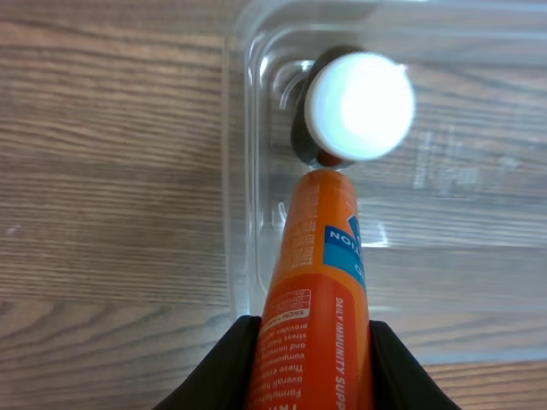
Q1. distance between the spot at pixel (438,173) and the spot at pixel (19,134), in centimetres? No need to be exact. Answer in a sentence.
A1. Going straight from the spot at pixel (438,173) to the spot at pixel (19,134) covers 24 cm.

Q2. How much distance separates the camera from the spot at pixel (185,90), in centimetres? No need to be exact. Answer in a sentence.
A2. The depth at the spot at pixel (185,90) is 21 cm.

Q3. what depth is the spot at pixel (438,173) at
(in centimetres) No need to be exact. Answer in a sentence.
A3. Measured from the camera, the spot at pixel (438,173) is 22 cm away.

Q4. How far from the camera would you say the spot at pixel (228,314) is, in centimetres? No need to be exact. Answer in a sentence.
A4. The z-distance from the camera to the spot at pixel (228,314) is 25 cm.

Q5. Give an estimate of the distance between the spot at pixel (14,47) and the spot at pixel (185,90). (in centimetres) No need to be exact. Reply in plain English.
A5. Straight-line distance, the spot at pixel (14,47) to the spot at pixel (185,90): 9 cm.

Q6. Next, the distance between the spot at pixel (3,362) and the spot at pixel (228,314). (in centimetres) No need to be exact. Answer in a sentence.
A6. Measured in 3D, the distance from the spot at pixel (3,362) to the spot at pixel (228,314) is 15 cm.

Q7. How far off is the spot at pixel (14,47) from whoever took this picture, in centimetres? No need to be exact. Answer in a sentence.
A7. The camera sees the spot at pixel (14,47) at a depth of 20 cm.

